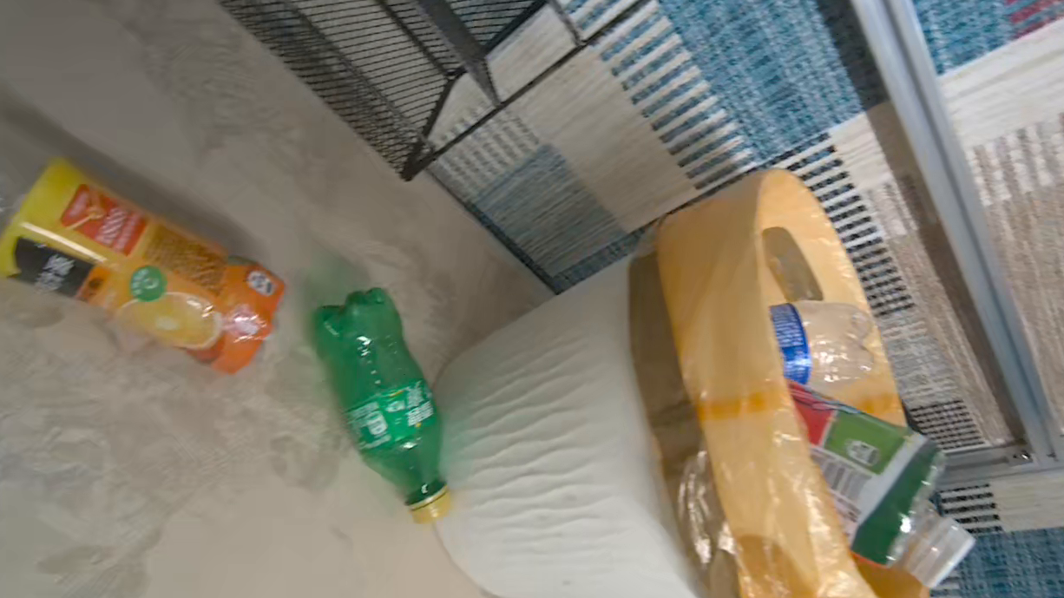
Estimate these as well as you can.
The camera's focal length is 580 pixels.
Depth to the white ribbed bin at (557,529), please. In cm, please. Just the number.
37.3

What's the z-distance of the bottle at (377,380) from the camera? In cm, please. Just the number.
39.5

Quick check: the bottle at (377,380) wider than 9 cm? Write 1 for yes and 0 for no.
0

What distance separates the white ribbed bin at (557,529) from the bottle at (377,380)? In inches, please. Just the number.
6.0

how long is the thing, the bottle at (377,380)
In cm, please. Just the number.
15.5

